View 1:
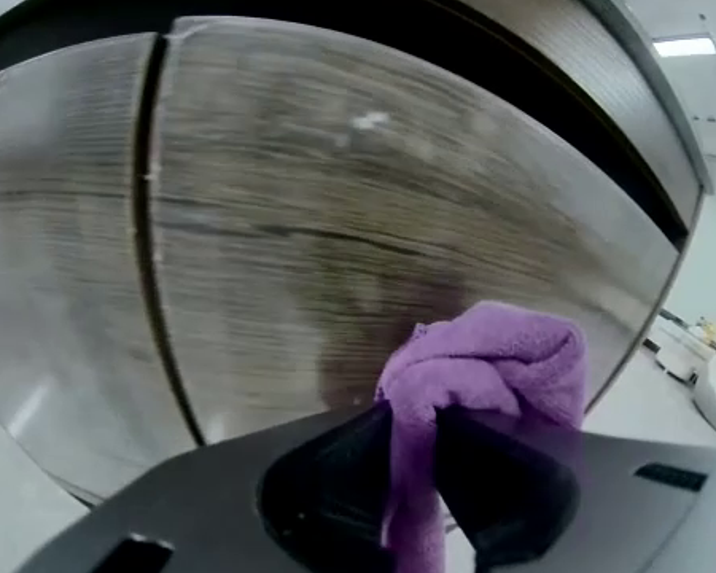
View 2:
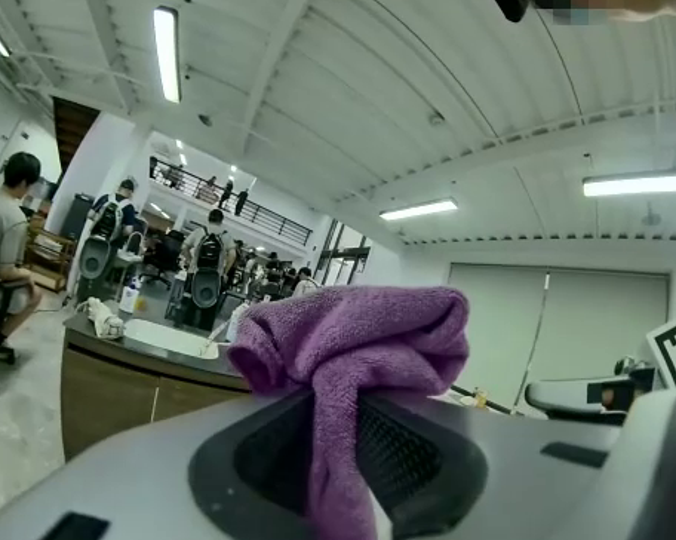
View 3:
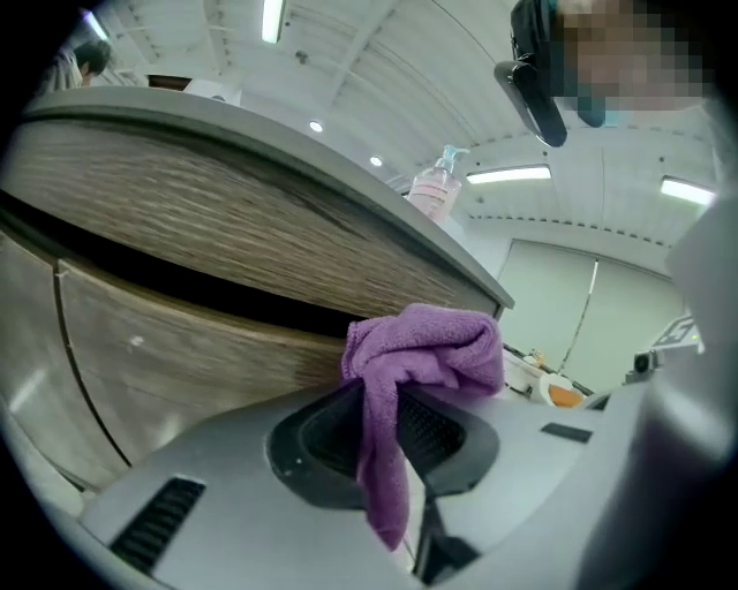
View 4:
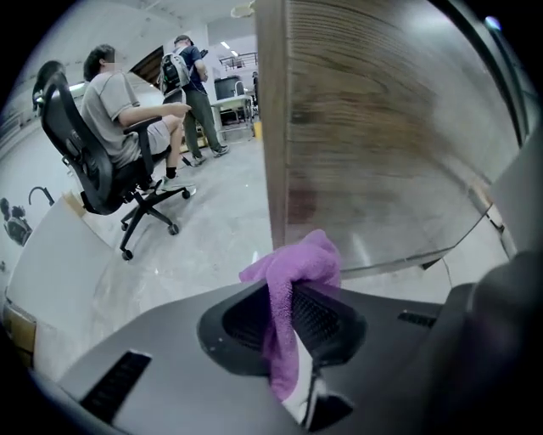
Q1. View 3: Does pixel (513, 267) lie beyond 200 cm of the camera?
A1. Yes

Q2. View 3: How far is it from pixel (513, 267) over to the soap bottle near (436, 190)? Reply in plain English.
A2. The straight-line distance between pixel (513, 267) and the soap bottle near (436, 190) is 394.2 cm.

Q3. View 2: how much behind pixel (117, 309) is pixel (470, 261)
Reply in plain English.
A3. The range offset of pixel (470, 261) beyond pixel (117, 309) is 291.9 cm.

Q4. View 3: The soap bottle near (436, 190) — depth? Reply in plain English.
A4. The soap bottle near (436, 190) is at a depth of 20.3 cm.

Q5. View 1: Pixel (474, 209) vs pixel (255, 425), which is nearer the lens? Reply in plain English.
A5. For pixel (474, 209) versus pixel (255, 425), closer to the camera is pixel (474, 209).

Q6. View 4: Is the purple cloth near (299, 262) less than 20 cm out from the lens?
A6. Yes

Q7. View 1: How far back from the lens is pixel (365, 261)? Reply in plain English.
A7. Along the camera's viewing axis, pixel (365, 261) is 8.6 cm out.

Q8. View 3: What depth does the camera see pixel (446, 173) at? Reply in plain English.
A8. The z-distance from the camera to pixel (446, 173) is 20.1 cm.

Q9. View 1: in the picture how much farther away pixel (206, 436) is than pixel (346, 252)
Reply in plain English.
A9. From the camera, pixel (206, 436) is more distant than pixel (346, 252) by 4.0 cm.

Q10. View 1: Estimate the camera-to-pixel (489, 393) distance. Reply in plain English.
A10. The z-distance from the camera to pixel (489, 393) is 7.4 cm.

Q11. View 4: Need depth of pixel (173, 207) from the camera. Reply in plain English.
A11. Pixel (173, 207) is at a depth of 85.0 cm.

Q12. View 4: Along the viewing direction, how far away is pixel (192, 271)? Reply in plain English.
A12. Relative to the camera, pixel (192, 271) sits at a depth of 50.7 cm.

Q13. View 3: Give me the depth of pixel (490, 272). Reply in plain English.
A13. The depth of pixel (490, 272) is 323.1 cm.

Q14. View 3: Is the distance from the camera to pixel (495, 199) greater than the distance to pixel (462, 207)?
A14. No

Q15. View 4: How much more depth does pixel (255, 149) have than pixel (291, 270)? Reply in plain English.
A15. Pixel (255, 149) is farther from the camera than pixel (291, 270) by 156.5 cm.

